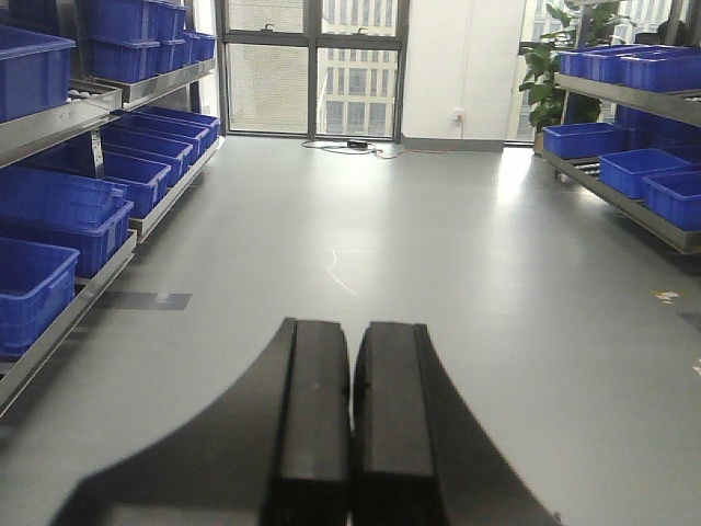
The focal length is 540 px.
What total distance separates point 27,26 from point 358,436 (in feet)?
7.518

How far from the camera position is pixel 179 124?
3372mm

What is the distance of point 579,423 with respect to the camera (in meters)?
1.454

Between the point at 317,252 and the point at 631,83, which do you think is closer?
the point at 317,252

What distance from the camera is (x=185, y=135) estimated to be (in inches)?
133.14

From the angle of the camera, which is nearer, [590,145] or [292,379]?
[292,379]

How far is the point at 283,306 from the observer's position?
2015 mm

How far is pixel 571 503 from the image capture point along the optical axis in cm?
120.5

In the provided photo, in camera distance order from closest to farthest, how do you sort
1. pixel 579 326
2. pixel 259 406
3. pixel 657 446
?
pixel 259 406
pixel 657 446
pixel 579 326

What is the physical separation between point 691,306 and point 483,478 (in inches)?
96.82

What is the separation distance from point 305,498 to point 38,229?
1810mm

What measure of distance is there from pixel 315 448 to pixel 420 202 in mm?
3319

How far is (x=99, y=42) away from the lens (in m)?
2.011

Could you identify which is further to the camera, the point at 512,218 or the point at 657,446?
the point at 512,218

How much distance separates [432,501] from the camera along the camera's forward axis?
0.071 meters

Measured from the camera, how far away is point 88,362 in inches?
64.72

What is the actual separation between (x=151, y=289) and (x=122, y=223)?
1.075ft

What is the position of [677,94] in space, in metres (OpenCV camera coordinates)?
(1.667, -0.702, 2.666)

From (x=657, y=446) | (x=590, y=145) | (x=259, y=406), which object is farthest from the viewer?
(x=590, y=145)

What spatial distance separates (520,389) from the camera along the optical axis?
158.0 cm

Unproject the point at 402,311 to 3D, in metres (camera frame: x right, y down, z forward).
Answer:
(0.238, 0.272, 1.985)

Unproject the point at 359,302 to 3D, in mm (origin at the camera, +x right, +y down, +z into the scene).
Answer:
(84, 248, 2056)

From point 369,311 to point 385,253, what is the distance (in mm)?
589
